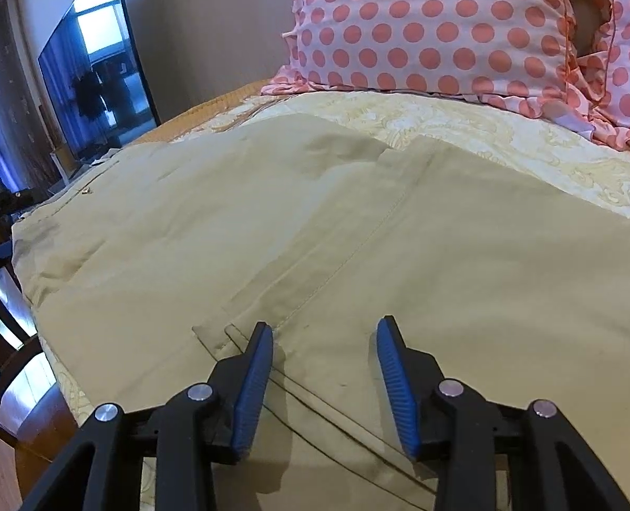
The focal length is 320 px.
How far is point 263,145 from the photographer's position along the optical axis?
0.827 feet

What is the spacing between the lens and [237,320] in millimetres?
137

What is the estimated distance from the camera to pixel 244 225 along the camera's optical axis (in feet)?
0.62

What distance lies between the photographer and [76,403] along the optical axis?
11.9cm

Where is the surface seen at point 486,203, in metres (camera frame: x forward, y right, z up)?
(0.165, 0.097, 0.029)

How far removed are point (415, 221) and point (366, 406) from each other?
0.328 ft

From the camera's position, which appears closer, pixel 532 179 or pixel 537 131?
pixel 532 179

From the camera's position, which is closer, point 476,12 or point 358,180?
point 358,180

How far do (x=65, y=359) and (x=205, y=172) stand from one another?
0.17 m

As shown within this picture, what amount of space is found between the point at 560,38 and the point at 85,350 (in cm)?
51.9

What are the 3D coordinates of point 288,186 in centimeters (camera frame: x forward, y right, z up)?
(21.2, -1.8, 4.6)

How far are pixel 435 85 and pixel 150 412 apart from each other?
1.362 ft

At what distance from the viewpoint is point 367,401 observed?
0.343ft

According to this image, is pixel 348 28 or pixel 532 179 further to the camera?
pixel 348 28

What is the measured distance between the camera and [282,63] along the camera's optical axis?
0.61 meters

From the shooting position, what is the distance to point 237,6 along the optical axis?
567mm

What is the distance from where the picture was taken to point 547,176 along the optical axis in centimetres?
18.9
